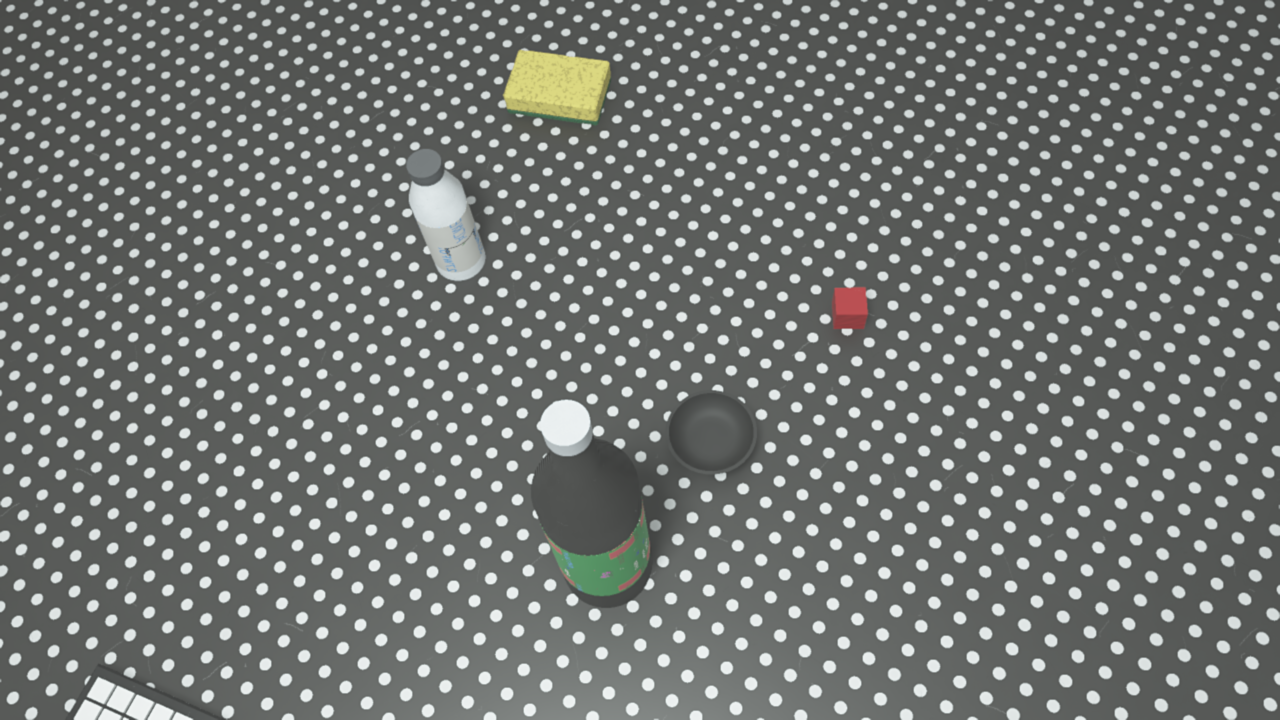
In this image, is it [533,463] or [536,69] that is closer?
[533,463]

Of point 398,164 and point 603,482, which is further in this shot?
point 398,164

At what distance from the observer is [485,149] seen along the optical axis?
1149 mm

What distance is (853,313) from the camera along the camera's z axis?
1007mm

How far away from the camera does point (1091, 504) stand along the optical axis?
94.4 centimetres

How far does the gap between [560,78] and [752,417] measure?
1.379ft

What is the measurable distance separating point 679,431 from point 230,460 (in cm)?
40.6

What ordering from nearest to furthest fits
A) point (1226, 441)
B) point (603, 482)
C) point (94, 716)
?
1. point (603, 482)
2. point (94, 716)
3. point (1226, 441)

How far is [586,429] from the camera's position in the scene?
674 mm

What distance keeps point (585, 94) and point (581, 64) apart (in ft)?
0.131

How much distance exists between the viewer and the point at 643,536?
33.25 inches

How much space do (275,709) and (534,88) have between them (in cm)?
63.7

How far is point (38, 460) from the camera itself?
1.021 metres

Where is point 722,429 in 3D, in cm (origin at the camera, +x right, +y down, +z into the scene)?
(7.3, 6.2, 99.0)

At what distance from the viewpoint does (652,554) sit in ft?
3.108

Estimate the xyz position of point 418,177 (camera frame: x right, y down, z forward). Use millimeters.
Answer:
(-187, -154, 946)

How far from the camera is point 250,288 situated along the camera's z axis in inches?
42.92

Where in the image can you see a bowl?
(711, 432)
